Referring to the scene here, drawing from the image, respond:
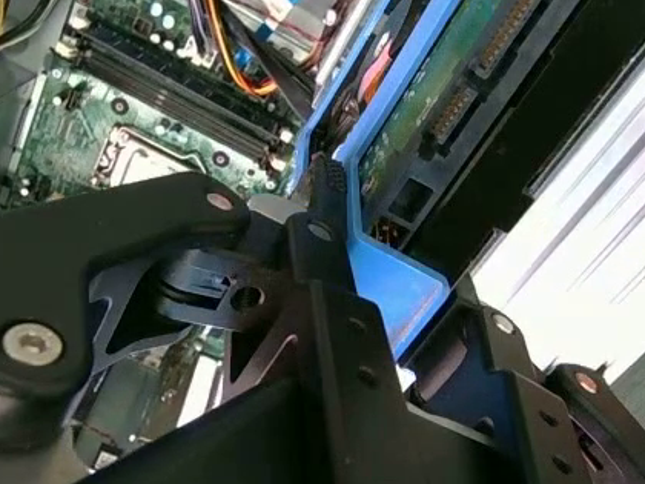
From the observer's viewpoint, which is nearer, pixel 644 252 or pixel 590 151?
pixel 590 151

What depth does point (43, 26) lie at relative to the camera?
0.399 m

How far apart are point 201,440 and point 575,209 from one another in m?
0.441

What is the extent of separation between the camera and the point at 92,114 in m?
0.417

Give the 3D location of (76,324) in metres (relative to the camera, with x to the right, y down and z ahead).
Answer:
(-0.030, 0.010, 0.074)

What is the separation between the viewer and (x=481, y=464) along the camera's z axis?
0.087 m

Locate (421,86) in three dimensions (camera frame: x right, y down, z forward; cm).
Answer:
(2.3, -3.6, 14.4)

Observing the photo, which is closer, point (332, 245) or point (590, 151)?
point (332, 245)

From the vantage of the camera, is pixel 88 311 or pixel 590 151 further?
pixel 590 151

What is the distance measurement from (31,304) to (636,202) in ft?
1.535

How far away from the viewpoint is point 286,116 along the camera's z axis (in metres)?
0.410

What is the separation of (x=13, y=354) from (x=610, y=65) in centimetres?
11.8

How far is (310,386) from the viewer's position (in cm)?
8.2

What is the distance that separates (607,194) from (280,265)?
1.333 ft

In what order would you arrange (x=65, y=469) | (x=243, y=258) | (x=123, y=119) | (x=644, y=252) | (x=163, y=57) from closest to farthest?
1. (x=65, y=469)
2. (x=243, y=258)
3. (x=163, y=57)
4. (x=123, y=119)
5. (x=644, y=252)

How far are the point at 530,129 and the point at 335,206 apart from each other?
0.045 meters

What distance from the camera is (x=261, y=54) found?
1.109 feet

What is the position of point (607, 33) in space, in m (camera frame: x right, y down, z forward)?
(0.056, -0.041, 0.120)

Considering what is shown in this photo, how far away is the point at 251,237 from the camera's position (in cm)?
11.5

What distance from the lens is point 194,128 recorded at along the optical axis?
413mm

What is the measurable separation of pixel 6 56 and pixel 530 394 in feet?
1.391

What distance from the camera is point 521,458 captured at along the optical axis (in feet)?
0.278

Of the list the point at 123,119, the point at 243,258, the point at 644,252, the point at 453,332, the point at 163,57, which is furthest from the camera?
the point at 644,252
